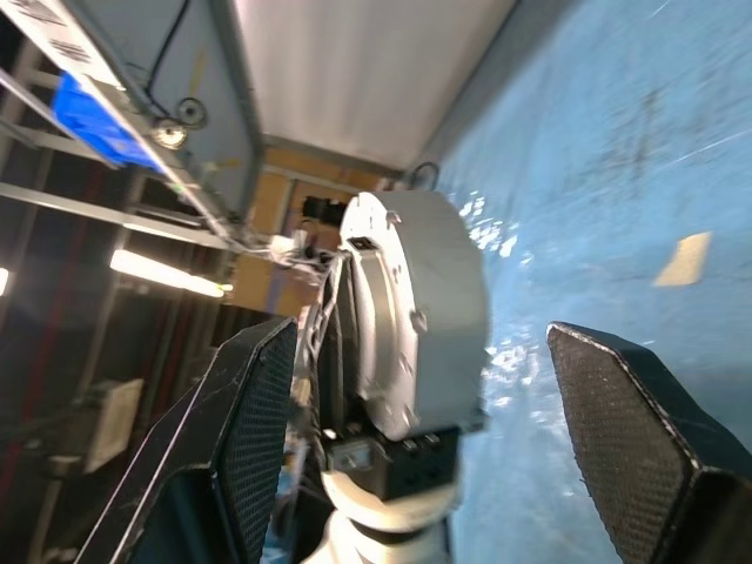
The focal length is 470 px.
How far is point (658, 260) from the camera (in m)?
0.237
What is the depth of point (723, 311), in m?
0.191
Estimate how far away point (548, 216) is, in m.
0.378
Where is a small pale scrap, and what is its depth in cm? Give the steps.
Position in the image: (683, 270)
Edge pixels: (673, 285), (706, 231)
Size in pixels = sqrt((706 - 673)^2 + (285 - 231)^2) = 63 px
True size ≈ 2.8 cm
Depth = focal length * true size / size in pixels = 470 * 2.8 / 63 = 20.9 cm
